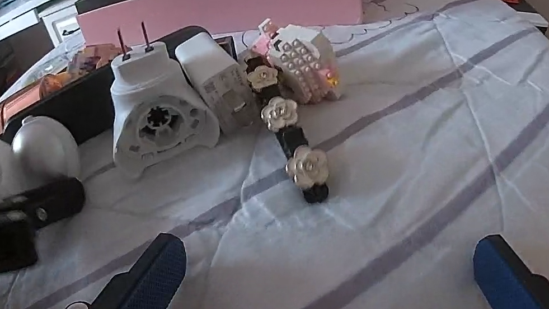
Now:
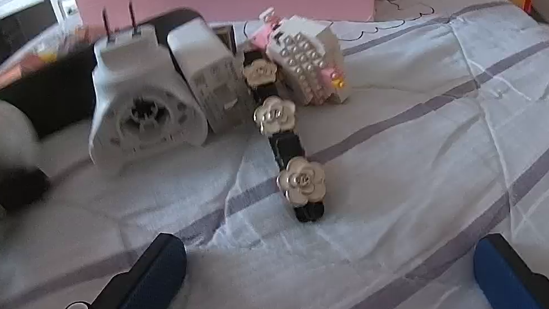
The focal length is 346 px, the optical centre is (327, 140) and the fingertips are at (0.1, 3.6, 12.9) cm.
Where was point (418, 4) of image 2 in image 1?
[403, 4]
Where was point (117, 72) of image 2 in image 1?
[134, 85]
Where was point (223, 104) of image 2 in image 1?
[232, 107]
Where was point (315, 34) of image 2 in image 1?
[310, 39]
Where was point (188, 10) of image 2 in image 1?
[195, 26]
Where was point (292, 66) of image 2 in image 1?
[291, 69]
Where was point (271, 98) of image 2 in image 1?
[275, 98]
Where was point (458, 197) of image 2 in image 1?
[447, 170]
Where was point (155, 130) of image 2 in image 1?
[170, 136]
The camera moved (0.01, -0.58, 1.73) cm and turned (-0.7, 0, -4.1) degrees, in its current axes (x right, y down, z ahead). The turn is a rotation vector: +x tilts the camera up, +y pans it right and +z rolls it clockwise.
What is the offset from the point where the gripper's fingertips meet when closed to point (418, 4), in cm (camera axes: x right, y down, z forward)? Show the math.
Match in image 1: (403, 4)
Lens distortion: too large to triangulate
Depth by eye ≈ 25.9 cm
Right of the camera ≈ 7.5 cm
Down from the camera ≈ -11.0 cm
Offset = (right, down, depth) - fingertips = (7.5, -11.0, 25.9) - (0.1, 3.6, 12.9) = (7.4, -14.6, 13.0) cm
Between the fingers? no
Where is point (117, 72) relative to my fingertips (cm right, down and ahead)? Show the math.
Match in image 1: (134, 85)
Lens distortion: too large to triangulate
Depth by eye ≈ 11.7 cm
Right of the camera ≈ -8.3 cm
Down from the camera ≈ -2.7 cm
Offset = (right, down, depth) - fingertips = (-8.3, -2.7, 11.7) - (0.1, 3.6, 12.9) = (-8.4, -6.3, -1.2) cm
Between the fingers? no
